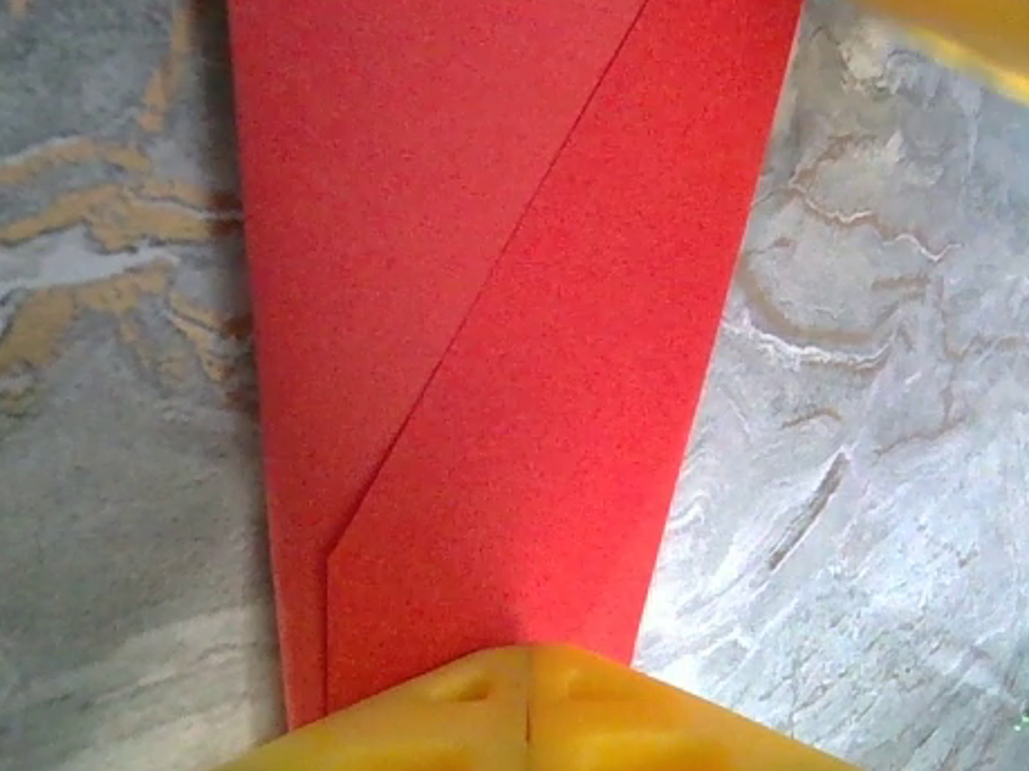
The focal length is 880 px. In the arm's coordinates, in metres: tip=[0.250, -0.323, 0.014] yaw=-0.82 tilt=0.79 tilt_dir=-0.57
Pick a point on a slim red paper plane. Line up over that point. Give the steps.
Slim red paper plane: at (512, 36)
Where the gripper would land: (506, 687)
Error right in the picture ≈ -0.002 m
Error up in the picture ≈ 0.066 m
Picture right, in the arm's axes = (cos(yaw), sin(yaw)) = (cos(-0.82), sin(-0.82)) = (0.682, -0.731)
Picture up, in the arm's axes = (-sin(yaw), cos(yaw)) = (0.731, 0.682)
Move = error right × picture right + error up × picture up = -0.002 × (0.682, -0.731) + 0.066 × (0.731, 0.682) = (0.047, 0.046) m
Goal = tip + move = (0.250, -0.323) + (0.047, 0.046) = (0.297, -0.277) m
Length of the move = √(0.047² + 0.046²) = 0.066 m
Lined up already (within 0.02 m)? 0.066 ≥ 0.02, so no
